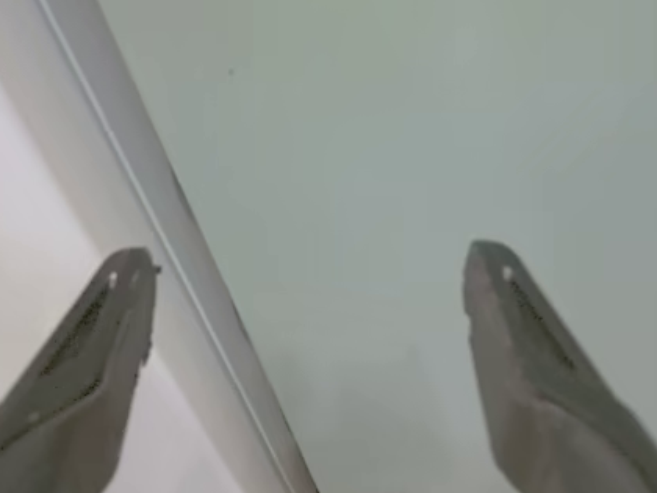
Q1. the depth at the surface at (554, 385)? Answer in centimetres.
A1. 8.4

Q2. the depth at the surface at (526, 432)? Answer in centimetres.
A2. 8.5

Q3. the depth at the surface at (363, 457)? Answer in centimetres.
A3. 39.7

Q4. the depth at the surface at (452, 393)? Answer in centimetres.
A4. 36.3

Q5. the depth at the surface at (169, 244)? Answer in centimetres.
A5. 31.3

Q6. the depth at the surface at (546, 392)? Answer in centimetres.
A6. 8.3

Q7. How far does the surface at (451, 226) sit from the surface at (546, 392)? Answer in centimetres.
A7. 20.8

